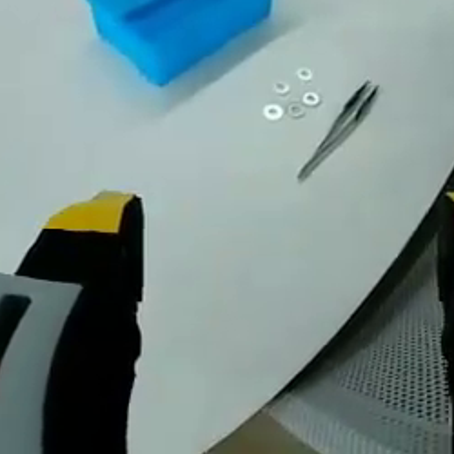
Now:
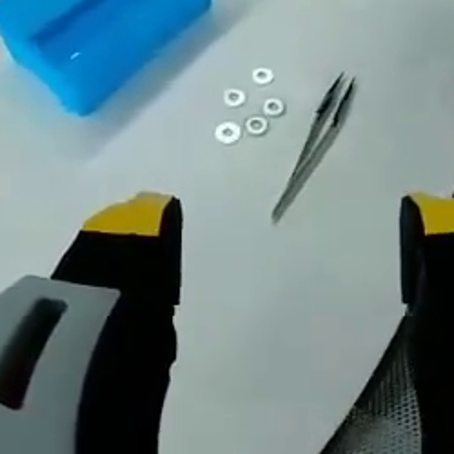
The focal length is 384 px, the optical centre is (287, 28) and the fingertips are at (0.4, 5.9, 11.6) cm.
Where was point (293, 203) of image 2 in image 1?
[315, 170]
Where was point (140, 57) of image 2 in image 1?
[210, 45]
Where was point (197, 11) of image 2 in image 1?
[258, 17]
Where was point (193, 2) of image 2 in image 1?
[255, 10]
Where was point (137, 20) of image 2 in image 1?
[208, 17]
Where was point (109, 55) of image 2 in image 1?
[186, 40]
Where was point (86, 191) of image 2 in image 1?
[154, 148]
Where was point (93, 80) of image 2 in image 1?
[171, 59]
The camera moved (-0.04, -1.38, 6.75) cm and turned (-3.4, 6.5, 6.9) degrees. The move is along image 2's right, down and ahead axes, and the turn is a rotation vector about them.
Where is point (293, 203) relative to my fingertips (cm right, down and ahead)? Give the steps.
Match in image 1: (315, 170)
Lens distortion: significant, but it mostly cancels in the depth
Without the rotation = (315, 170) rotated by (3.4, -6.5, -6.9) degrees = (286, 142)
Disparity in y = 142 - 203 = -61 px
Pixels from centre = 142 - 28 = 114 px
Depth = (focal length * move down - pixels from centre * move ahead) / disparity = (384 * (-1.38) - 114 * 6.75) / (-61) = (-529.92 - 769.5) / (-61) = -1299.42 / (-61) = 21.3 cm
Right of the camera: about 0.3 cm
Down from the camera: about 10.4 cm
Offset = (right, down, depth) - fingertips = (0.3, 10.4, 21.3) - (0.4, 5.9, 11.6) = (-0.1, 4.5, 9.7) cm
Would closing now pinch that exact spot? no
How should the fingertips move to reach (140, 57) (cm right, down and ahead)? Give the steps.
Match in image 1: (210, 45)
Lens distortion: too large to triangulate
Depth: about 27.0 cm
Right of the camera: about -10.9 cm
Down from the camera: about 2.1 cm
Offset = (right, down, depth) - fingertips = (-10.9, 2.1, 27.0) - (0.4, 5.9, 11.6) = (-11.3, -3.8, 15.4) cm
Would closing now pinch that exact spot? no
